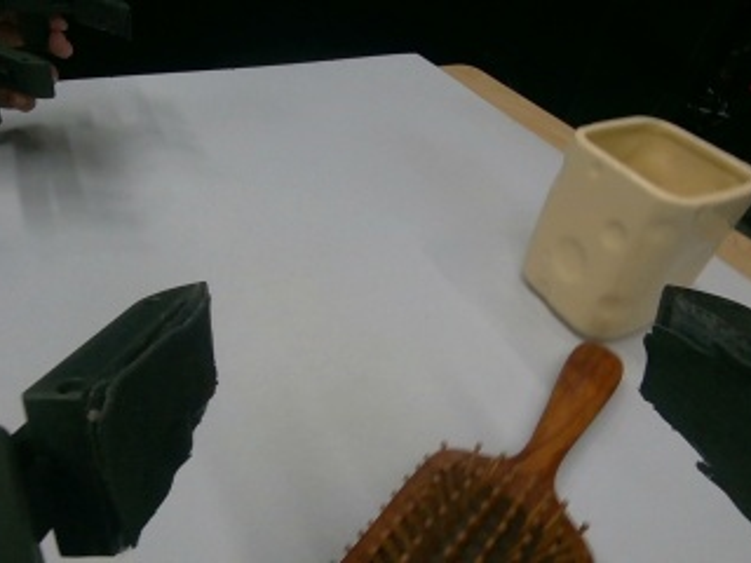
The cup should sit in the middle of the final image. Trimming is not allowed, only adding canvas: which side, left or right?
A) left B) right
B)
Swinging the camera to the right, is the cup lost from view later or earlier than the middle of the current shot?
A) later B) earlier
A)
